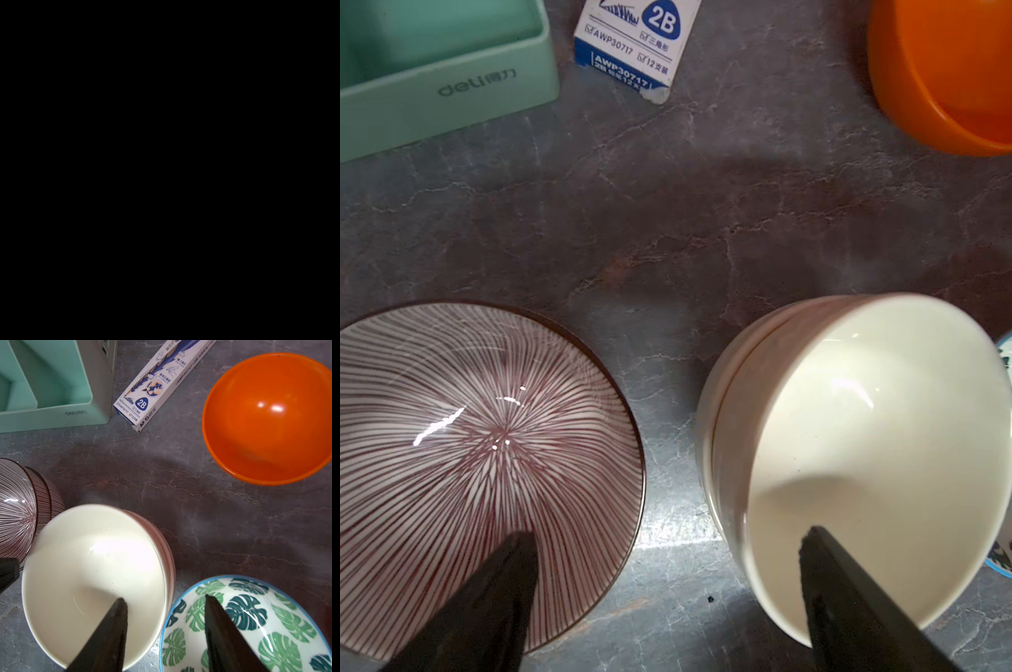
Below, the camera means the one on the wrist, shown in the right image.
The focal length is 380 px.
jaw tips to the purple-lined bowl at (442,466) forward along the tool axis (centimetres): 5
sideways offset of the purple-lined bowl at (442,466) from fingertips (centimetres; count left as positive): 9
